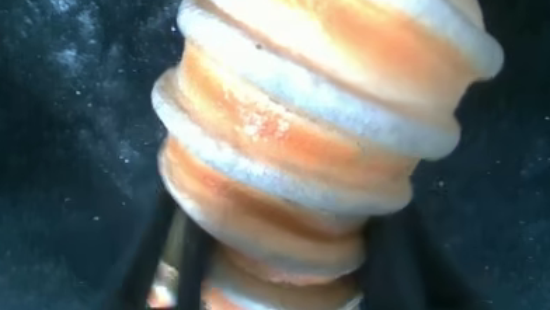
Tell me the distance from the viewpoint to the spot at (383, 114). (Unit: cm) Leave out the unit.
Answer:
7.9
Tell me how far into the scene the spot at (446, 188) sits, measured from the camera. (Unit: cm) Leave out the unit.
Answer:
12.6
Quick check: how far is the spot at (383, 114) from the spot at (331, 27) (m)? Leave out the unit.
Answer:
0.017
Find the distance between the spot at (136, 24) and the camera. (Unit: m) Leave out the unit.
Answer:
0.102
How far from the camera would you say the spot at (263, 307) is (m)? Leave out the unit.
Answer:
0.092
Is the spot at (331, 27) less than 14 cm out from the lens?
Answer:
yep
